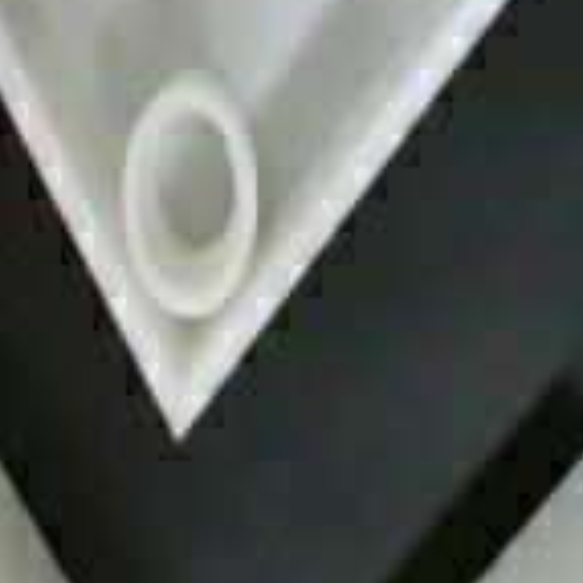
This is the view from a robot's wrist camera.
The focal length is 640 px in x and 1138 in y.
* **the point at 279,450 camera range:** 19.6 centimeters.
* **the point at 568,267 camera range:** 19.5 centimeters.
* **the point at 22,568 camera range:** 17.4 centimeters.
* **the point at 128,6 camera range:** 17.2 centimeters.
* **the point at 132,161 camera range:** 15.1 centimeters.
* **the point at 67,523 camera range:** 19.4 centimeters.
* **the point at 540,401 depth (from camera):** 20.1 centimeters.
